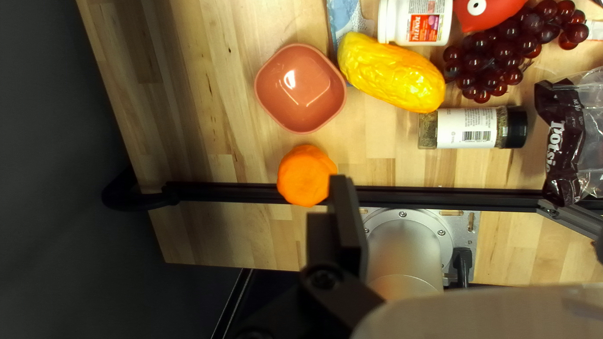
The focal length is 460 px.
**Tell me how far into the scene the glossy coral rounded-square bowl sits, measured from the camera.**
51.4 centimeters

**What's the minimum gripper opening that fits around the glossy coral rounded-square bowl?**
9.2 centimeters

